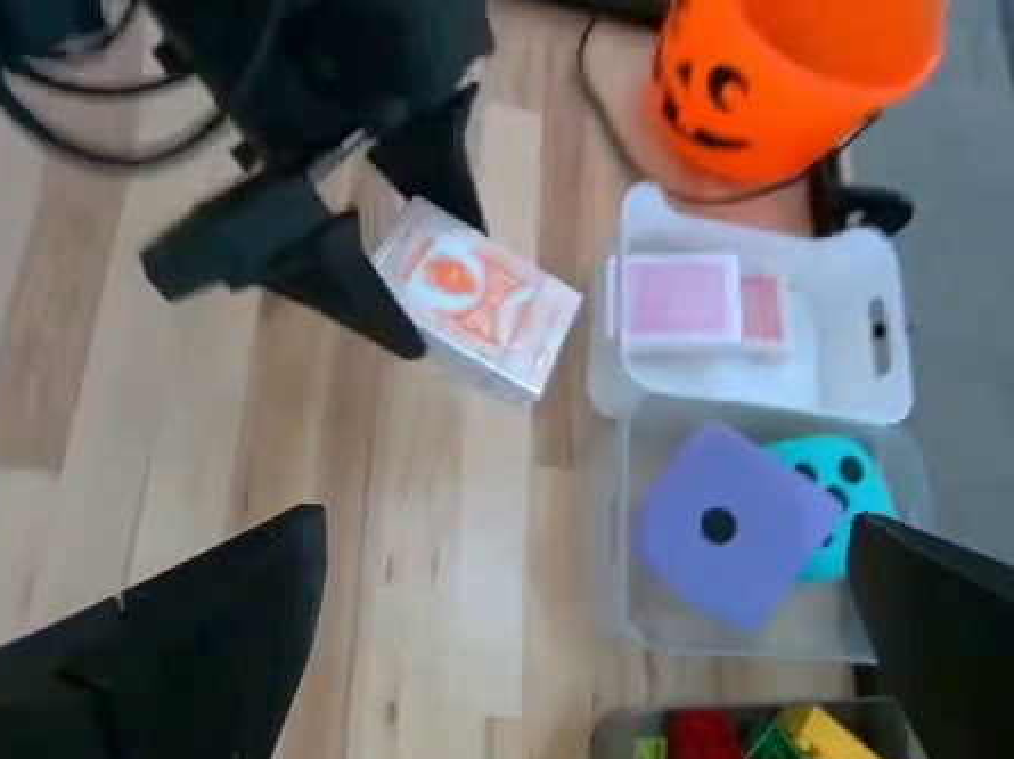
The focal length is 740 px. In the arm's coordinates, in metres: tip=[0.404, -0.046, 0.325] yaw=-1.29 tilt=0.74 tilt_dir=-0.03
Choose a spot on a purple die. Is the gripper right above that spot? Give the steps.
Purple die: at (725, 529)
Where the gripper would land: (379, 636)
Offset right in the image ≈ 0.148 m
Offset up in the image ≈ 0.046 m
Image right, in the arm's axes = (cos(yaw), sin(yaw)) = (cos(-1.29), sin(-1.29)) = (0.277, -0.961)
Image up, in the arm's axes = (-sin(yaw), cos(yaw)) = (0.961, 0.277)
Move = offset right × image right + offset up × image up = 0.148 × (0.277, -0.961) + 0.046 × (0.961, 0.277) = (0.085, -0.129) m
Goal = tip + move = (0.404, -0.046) + (0.085, -0.129) = (0.489, -0.175) m
Length of the move = √(0.085² + (-0.129)²) = 0.154 m
Lined up (within 0.02 m)? 0.154 ≥ 0.02, so no
